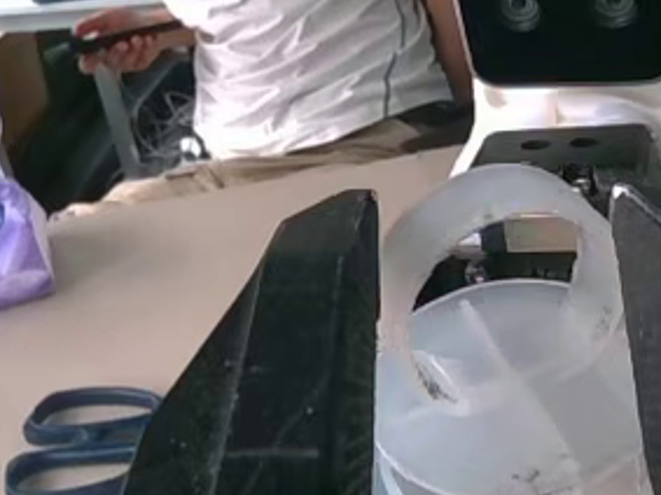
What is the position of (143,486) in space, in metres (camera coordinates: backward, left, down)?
(-0.065, 0.012, 0.016)

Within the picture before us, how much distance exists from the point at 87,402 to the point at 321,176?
324 millimetres

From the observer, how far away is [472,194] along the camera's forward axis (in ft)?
0.510

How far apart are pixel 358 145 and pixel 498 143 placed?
861mm

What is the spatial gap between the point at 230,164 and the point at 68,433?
0.611 meters

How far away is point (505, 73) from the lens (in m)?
0.171

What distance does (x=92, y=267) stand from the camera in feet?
2.083

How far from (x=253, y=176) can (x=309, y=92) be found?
0.375 ft

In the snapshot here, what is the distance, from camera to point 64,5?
135.7cm

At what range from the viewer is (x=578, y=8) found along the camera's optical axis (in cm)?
15.6

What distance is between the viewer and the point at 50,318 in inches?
23.16

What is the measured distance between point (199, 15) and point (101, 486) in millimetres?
686

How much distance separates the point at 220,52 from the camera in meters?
1.053

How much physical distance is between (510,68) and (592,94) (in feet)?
0.055

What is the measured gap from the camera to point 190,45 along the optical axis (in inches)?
45.74

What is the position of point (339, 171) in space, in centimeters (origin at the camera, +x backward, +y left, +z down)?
(-80.3, -1.1, -6.8)

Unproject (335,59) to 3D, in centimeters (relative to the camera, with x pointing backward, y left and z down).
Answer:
(-102.5, -0.8, -21.4)

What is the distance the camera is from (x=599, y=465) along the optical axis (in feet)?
0.410
